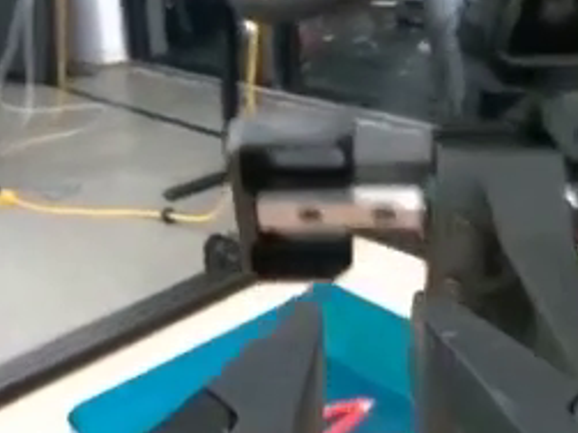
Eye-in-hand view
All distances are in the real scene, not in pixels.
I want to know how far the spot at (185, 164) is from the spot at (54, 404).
About 10.3 feet.
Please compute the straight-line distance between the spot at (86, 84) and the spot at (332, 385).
About 15.7 feet.
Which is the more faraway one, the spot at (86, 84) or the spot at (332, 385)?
The spot at (86, 84).
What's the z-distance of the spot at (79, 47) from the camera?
About 16.9 feet.
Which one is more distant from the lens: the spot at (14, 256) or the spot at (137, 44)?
The spot at (137, 44).
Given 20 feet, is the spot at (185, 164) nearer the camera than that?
Yep.
